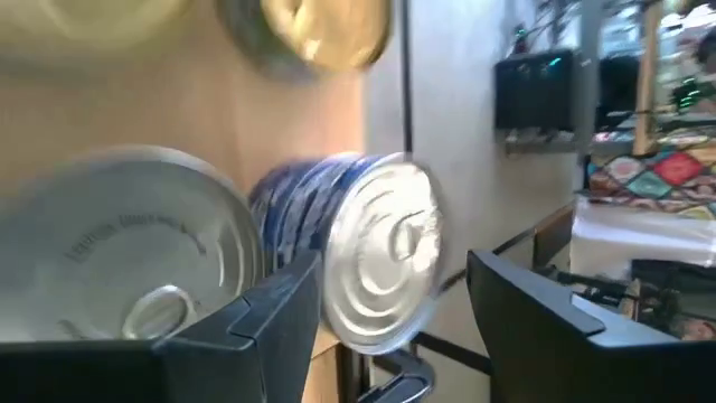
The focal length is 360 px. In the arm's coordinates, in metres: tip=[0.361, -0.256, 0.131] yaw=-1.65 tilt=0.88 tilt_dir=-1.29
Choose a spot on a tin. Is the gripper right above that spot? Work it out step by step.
Tin: at (364, 214)
Where the gripper would land: (290, 240)
Gap right in the image ≈ 0.018 m
Gap up in the image ≈ 0.011 m
Image right, in the arm's axes = (cos(yaw), sin(yaw)) = (cos(-1.65), sin(-1.65)) = (-0.079, -0.997)
Image up, in the arm's axes = (-sin(yaw), cos(yaw)) = (0.997, -0.079)
Move = gap right × image right + gap up × image up = 0.018 × (-0.079, -0.997) + 0.011 × (0.997, -0.079) = (0.010, -0.019) m
Target = tip + move = (0.361, -0.256) + (0.010, -0.019) = (0.371, -0.275) m
Length of the move = √(0.010² + (-0.019)²) = 0.021 m
Lined up (within 0.02 m)? 0.021 ≥ 0.02, so no
